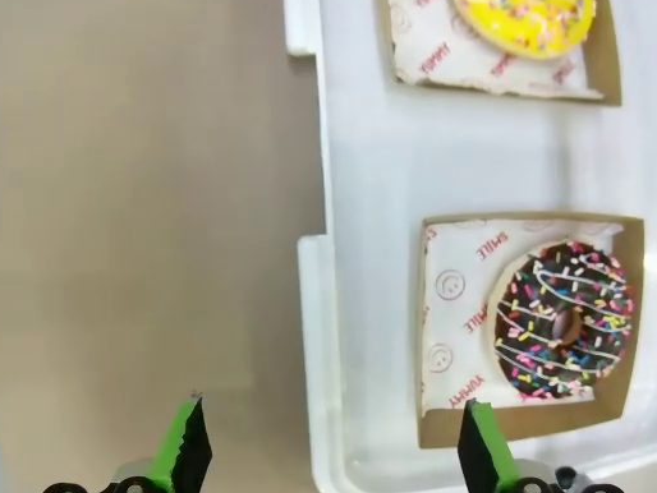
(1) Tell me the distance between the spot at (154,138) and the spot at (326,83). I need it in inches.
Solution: The distance is about 4.2 in.
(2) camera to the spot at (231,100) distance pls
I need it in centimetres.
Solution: Looks like 25.7 cm.
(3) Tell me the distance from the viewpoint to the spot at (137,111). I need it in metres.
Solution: Roughly 0.256 m from the viewpoint.
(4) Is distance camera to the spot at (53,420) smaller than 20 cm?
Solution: no
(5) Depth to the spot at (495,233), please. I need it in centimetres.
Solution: It's roughly 25.9 cm from the lens.
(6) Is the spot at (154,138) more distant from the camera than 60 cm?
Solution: no
